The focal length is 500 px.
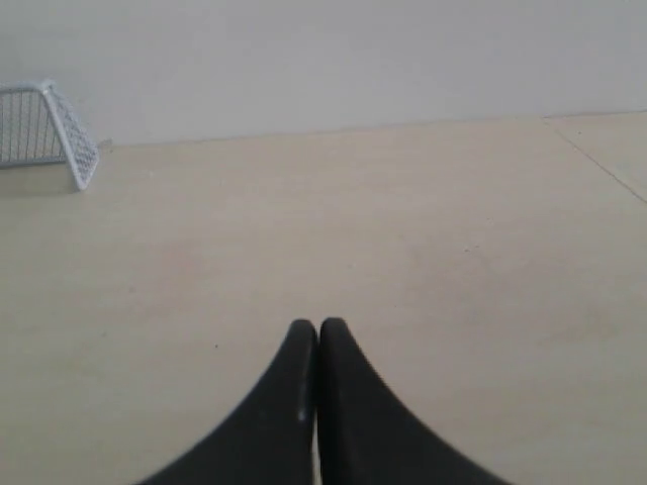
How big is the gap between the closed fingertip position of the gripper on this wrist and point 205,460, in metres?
0.058

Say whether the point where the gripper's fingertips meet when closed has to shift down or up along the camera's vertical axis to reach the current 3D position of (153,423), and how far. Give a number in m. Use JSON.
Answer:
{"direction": "down", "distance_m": 0.095}

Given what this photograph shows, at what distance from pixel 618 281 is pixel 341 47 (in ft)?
1.331

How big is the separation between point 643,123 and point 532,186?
0.264m

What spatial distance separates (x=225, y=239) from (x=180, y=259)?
4.7 cm

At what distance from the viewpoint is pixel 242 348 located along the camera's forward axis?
0.367 metres

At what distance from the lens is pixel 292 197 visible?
1.805ft

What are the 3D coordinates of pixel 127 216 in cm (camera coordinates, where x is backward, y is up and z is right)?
(-52.8, 0.6, -20.5)

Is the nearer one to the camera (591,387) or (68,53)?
(591,387)

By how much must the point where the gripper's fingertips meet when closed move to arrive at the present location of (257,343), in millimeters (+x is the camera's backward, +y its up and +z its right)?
(-250, -58, -48)

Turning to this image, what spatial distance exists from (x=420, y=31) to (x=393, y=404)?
61.2cm

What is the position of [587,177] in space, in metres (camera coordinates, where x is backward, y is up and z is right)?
(-0.563, 0.050, 0.298)

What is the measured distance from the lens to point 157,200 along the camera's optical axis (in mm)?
555

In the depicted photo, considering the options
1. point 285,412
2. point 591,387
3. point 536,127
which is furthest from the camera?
point 536,127

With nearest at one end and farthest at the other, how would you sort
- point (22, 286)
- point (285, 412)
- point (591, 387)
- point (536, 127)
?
1. point (285, 412)
2. point (591, 387)
3. point (22, 286)
4. point (536, 127)

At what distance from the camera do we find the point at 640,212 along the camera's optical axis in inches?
19.68

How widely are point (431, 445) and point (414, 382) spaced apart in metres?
0.281

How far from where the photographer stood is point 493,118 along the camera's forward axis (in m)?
0.701

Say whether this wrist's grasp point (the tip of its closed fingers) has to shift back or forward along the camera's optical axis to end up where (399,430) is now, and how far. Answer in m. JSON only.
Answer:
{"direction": "back", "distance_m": 0.048}

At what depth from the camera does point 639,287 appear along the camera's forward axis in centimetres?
40.7

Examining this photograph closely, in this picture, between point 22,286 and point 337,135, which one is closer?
point 22,286

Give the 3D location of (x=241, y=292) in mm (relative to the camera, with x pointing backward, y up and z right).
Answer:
(-419, -59, -68)

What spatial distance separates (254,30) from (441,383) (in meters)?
0.464

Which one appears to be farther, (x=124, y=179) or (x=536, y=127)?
(x=536, y=127)

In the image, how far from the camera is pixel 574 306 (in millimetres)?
391

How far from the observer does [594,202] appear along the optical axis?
1.698ft

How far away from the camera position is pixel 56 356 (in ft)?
1.202
